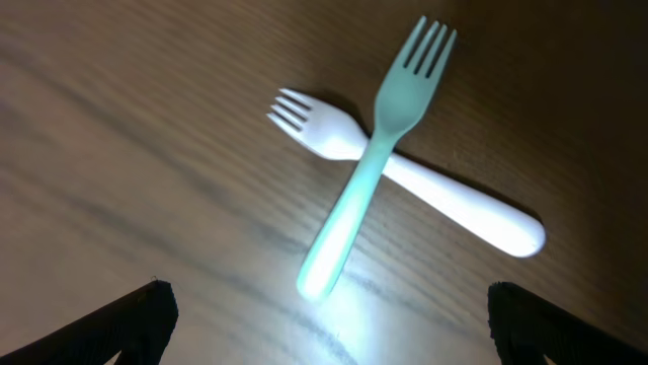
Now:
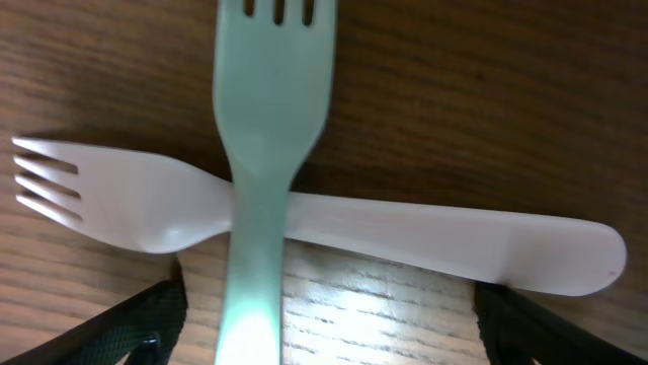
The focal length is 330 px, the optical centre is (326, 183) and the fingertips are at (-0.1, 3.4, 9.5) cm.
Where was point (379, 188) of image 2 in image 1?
[435, 161]
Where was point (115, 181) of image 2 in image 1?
[325, 118]
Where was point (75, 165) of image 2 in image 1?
[310, 106]
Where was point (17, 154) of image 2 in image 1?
[281, 96]
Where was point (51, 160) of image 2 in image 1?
[298, 102]
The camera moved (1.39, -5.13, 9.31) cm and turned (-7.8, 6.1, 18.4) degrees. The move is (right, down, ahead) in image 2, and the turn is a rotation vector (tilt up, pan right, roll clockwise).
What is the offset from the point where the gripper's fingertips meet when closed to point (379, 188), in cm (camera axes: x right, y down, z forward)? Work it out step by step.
Match in image 1: (435, 161)
Lens distortion: small
Corrected for the turn = (435, 161) rotated by (7.8, -6.1, -18.4) degrees = (380, 89)
Disparity in y = 89 - 188 = -99 px
Pixels from centre = 89 - 183 = -94 px
Depth = (focal length * move down - pixels from centre * move ahead) / disparity = (330 * (-5.13) - (-94) * 9.31) / (-99) = (-1692.9 - (-875.14)) / (-99) = -817.76 / (-99) = 8.3 cm
Right of the camera = (x - centre x) * depth / focal length = (379 - 326) * 8.3 / 330 = 1.3 cm
Down from the camera = (y - centre y) * depth / focal length = (188 - 183) * 8.3 / 330 = 0.1 cm
Offset = (right, down, depth) - fingertips = (1.3, 0.1, 8.3) - (-0.1, 3.4, 9.5) = (1.4, -3.3, -1.2) cm
Is that point where the fingertips would close? no
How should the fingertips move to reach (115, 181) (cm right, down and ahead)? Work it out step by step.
Match in image 1: (325, 118)
Lens distortion: small
Corrected for the turn = (325, 118) rotated by (7.8, -6.1, -18.4) degrees = (261, 79)
Disparity in x = 261 - 115 = 146 px
Pixels from centre = 261 - 326 = -65 px
Depth = (focal length * move right - pixels from centre * move ahead) / disparity = (330 * 1.39 - (-65) * 9.31) / 146 = (458.7 - (-605.15)) / 146 = 1063.85 / 146 = 7.3 cm
Right of the camera = (x - centre x) * depth / focal length = (115 - 326) * 7.3 / 330 = -4.7 cm
Down from the camera = (y - centre y) * depth / focal length = (181 - 183) * 7.3 / 330 = 0.0 cm
Offset = (right, down, depth) - fingertips = (-4.7, 0.0, 7.3) - (-0.1, 3.4, 9.5) = (-4.6, -3.4, -2.2) cm
Is that point where the fingertips would close? no
